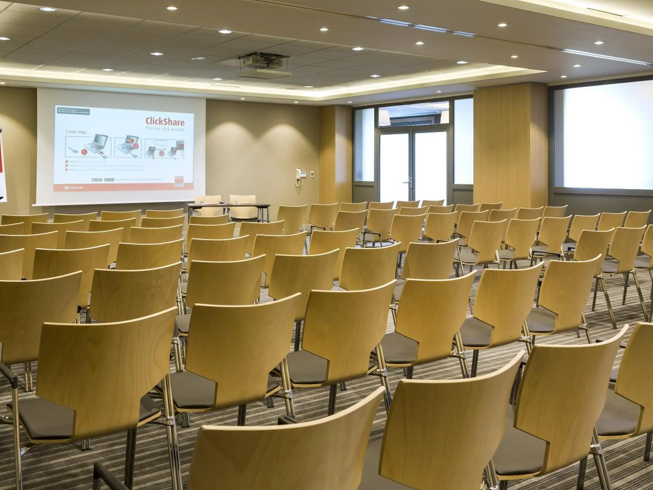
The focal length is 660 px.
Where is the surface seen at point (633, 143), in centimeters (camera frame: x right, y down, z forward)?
(540, -178, 1162)

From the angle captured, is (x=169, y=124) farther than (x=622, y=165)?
Yes

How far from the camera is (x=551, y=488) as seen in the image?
302 centimetres

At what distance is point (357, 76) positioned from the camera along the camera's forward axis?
13.0m

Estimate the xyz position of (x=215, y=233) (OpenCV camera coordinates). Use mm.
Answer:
(-1067, -110, 6264)

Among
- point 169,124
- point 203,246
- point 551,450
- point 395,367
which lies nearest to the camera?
point 551,450

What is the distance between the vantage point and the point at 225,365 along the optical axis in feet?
8.63

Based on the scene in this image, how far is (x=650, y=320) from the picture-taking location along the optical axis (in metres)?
6.05

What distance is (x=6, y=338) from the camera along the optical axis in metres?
2.89

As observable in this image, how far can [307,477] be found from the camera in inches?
57.8

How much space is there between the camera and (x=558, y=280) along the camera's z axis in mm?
3983

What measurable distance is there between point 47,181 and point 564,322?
1134 centimetres

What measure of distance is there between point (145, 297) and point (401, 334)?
1.34 meters

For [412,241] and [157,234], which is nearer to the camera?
[157,234]

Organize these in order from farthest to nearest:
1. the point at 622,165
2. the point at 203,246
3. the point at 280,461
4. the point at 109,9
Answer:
the point at 622,165 → the point at 109,9 → the point at 203,246 → the point at 280,461

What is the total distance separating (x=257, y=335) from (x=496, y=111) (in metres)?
11.6

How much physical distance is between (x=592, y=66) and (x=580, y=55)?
1.15 meters

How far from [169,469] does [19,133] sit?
452 inches

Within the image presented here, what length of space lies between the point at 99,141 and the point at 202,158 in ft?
7.71

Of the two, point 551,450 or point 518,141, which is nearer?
point 551,450

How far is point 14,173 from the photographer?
12.8 meters

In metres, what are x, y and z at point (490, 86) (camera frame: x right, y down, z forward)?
(3.27, -3.17, 13.17)

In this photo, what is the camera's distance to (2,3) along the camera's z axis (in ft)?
23.3
